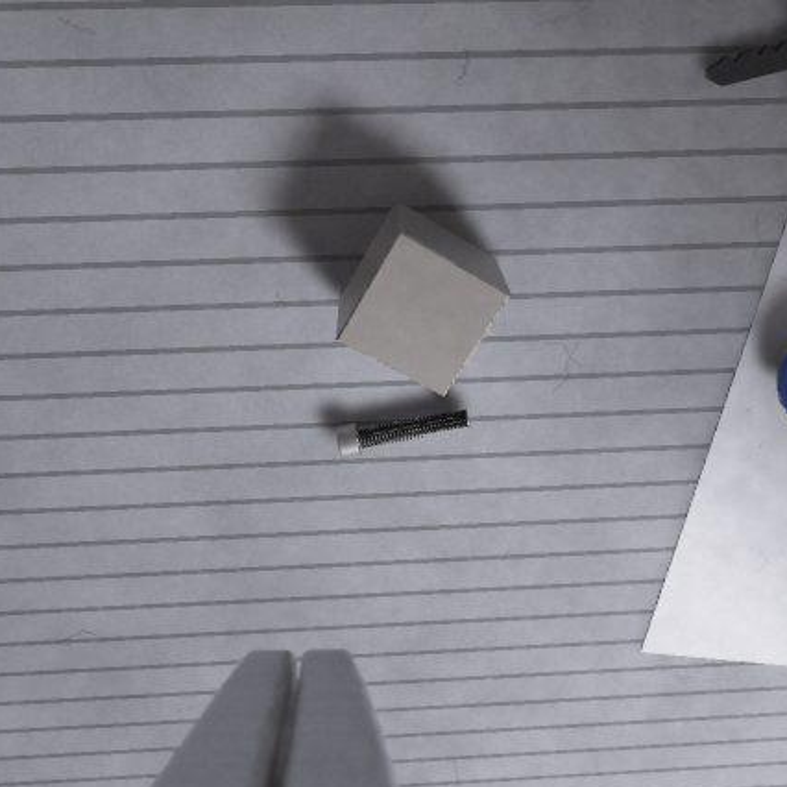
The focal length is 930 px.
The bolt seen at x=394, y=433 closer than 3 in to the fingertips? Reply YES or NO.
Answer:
NO
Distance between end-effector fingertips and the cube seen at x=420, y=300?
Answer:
11.9 cm
